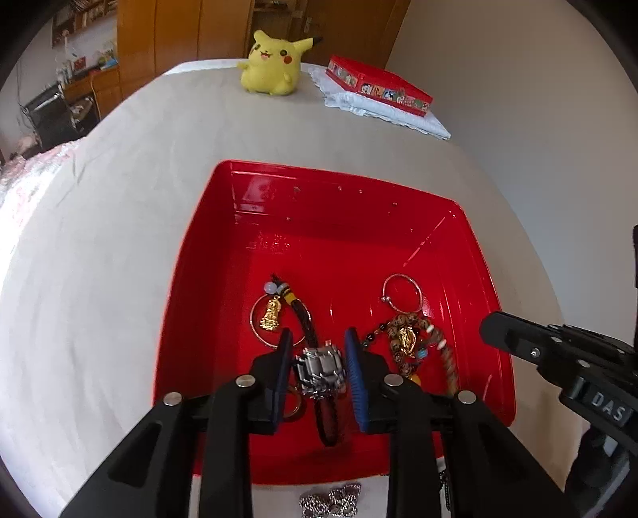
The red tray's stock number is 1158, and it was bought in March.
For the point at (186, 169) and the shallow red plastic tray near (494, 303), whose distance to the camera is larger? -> The point at (186, 169) is more distant.
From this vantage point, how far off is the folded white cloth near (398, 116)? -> 47.1 cm, roughly.
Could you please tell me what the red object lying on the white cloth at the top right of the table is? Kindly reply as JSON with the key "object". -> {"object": "box"}
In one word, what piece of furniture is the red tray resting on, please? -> Table
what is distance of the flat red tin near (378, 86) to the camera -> It's roughly 44.8 cm from the lens.
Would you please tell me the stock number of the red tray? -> It is 1158.
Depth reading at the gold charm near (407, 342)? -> The camera is 20.3 cm from the gold charm near (407, 342).
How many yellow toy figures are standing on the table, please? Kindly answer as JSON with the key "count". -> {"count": 1}
